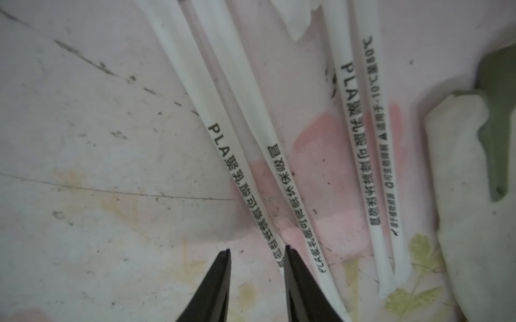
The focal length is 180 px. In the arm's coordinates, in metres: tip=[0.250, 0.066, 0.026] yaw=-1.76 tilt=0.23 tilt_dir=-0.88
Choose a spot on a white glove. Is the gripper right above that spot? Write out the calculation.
White glove: pixel (457, 195)
Spot straight below the gripper: (252, 239)
Error right in the image ≈ 0.120 m
Error up in the image ≈ 0.027 m
Image right, in the arm's axes = (cos(yaw), sin(yaw)) = (cos(-1.76), sin(-1.76)) = (-0.188, -0.982)
Image up, in the arm's axes = (-sin(yaw), cos(yaw)) = (0.982, -0.188)
Move = error right × image right + error up × image up = 0.120 × (-0.188, -0.982) + 0.027 × (0.982, -0.188) = (0.004, -0.123) m
Target = tip + move = (0.250, 0.066) + (0.004, -0.123) = (0.254, -0.057) m
Distance to move = √(0.004² + (-0.123)²) = 0.123 m
Lined up (within 0.02 m)? 0.123 ≥ 0.02, so no
